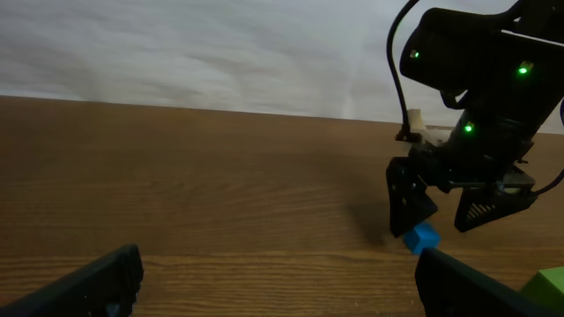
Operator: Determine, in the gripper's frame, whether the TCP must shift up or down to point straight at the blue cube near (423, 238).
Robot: down
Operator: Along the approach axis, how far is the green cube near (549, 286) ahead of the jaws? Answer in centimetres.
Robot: 9.2 cm
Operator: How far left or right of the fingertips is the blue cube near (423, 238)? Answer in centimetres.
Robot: 16.2 cm right
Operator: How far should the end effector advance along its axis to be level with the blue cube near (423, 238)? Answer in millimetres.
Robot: 198 mm
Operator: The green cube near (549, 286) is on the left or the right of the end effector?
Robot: right
